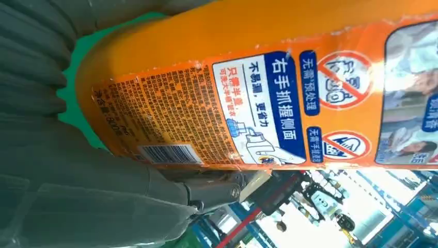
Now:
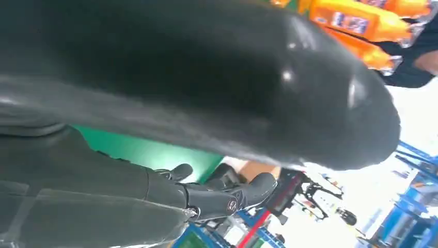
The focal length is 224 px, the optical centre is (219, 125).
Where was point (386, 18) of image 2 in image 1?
out of view
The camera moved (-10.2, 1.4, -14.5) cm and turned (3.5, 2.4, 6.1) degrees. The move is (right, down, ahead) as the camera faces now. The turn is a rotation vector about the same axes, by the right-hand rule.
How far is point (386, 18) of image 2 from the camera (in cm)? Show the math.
Same point in image 1: out of view, so can't triangulate
Depth by eye ≈ 61.9 cm
